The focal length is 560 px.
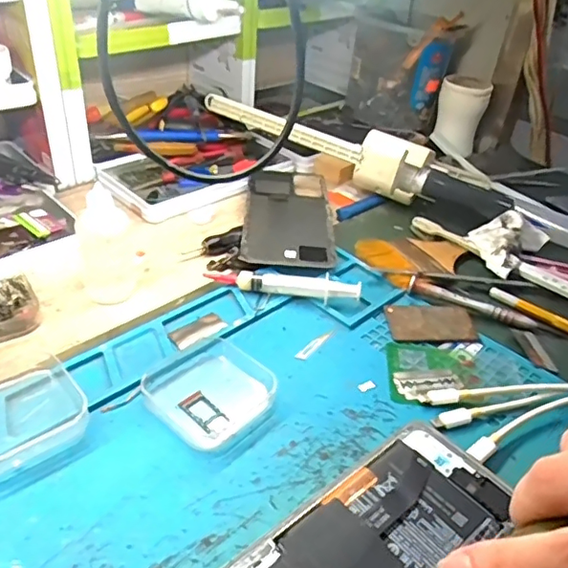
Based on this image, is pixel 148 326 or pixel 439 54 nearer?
pixel 148 326

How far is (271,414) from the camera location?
321mm

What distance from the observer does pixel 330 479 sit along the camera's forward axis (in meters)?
0.29

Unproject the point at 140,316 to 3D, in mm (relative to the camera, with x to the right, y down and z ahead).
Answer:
(-97, 22, 378)

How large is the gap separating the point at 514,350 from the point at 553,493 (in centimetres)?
19.6

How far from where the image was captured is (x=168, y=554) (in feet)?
0.83

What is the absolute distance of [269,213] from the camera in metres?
0.48

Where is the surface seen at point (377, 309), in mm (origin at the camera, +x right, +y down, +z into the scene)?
(67, 18, 405)

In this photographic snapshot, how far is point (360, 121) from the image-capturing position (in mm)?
671

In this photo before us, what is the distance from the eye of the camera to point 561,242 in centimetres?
49.0

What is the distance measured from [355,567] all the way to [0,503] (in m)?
0.17

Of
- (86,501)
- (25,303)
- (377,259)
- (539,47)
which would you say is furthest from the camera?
(539,47)

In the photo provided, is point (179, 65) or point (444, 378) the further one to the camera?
point (179, 65)

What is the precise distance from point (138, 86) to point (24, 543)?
50.4 cm

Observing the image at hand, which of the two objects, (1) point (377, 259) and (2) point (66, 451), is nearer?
(2) point (66, 451)

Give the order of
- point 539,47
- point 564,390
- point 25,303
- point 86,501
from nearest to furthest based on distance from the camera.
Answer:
point 86,501 < point 564,390 < point 25,303 < point 539,47

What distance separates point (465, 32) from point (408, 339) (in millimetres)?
419

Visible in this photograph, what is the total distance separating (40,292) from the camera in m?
0.40

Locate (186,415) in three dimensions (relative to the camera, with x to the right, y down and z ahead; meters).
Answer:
(-0.054, 0.073, 0.313)

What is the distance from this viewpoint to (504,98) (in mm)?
660

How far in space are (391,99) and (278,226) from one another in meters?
0.27

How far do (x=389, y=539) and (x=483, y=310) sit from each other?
0.670ft

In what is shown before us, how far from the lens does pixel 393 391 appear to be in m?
0.34
